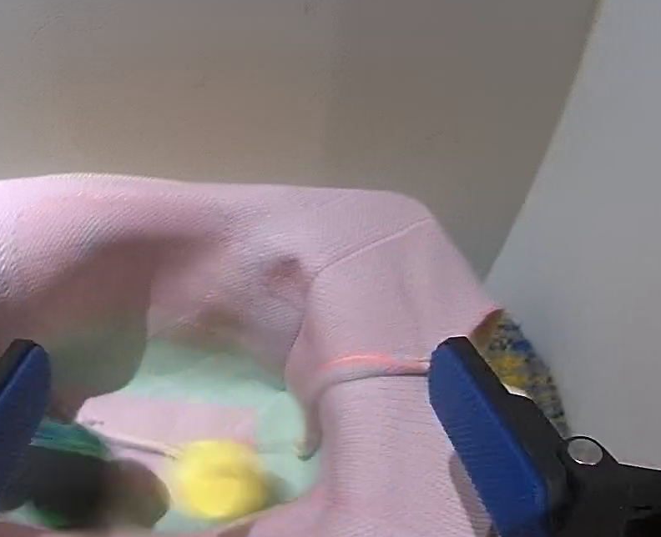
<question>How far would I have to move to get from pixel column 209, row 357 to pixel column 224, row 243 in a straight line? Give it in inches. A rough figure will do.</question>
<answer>4</answer>
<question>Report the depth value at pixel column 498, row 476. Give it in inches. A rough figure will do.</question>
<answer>3</answer>
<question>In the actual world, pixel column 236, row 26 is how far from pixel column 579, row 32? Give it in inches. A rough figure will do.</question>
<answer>9</answer>
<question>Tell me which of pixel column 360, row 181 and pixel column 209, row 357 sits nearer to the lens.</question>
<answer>pixel column 209, row 357</answer>
